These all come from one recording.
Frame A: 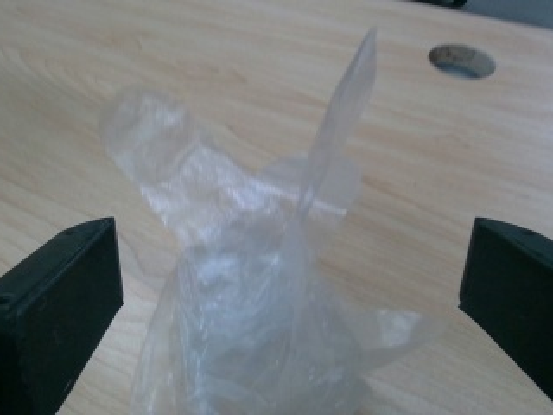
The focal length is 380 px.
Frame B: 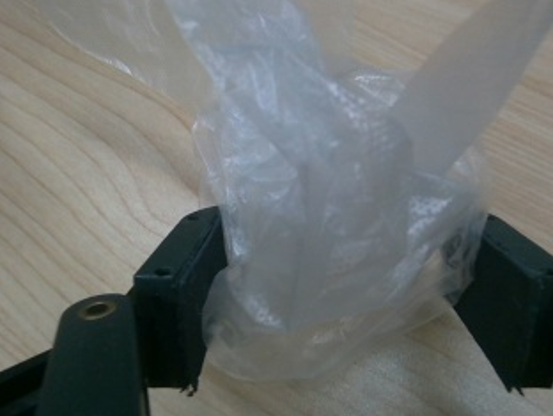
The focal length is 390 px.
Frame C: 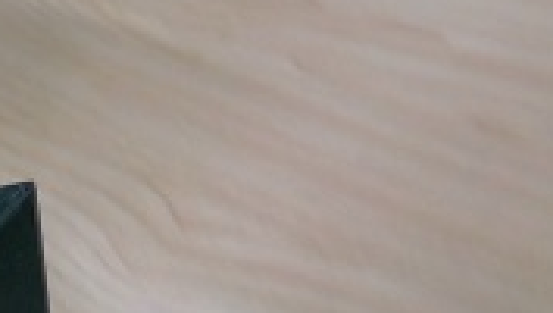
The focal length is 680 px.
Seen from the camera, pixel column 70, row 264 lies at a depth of 251 mm.
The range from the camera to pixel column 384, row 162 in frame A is 232 mm.
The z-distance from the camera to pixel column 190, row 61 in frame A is 299 mm.
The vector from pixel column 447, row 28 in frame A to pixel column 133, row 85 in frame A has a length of 272 mm.
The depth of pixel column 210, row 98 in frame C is 317 mm.
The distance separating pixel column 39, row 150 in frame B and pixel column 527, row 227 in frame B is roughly 180 mm.
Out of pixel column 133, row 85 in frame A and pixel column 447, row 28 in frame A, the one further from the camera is pixel column 447, row 28 in frame A.
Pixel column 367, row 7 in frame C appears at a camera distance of 367 mm.
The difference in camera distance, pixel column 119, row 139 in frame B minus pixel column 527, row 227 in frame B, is 32 mm.
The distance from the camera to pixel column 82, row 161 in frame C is 292 mm.
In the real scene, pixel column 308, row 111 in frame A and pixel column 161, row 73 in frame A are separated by 120 mm, point to point.
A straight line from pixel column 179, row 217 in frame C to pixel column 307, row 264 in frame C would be 55 mm long.
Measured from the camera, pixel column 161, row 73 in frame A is 287 mm away.
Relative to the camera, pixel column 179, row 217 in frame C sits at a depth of 264 mm.
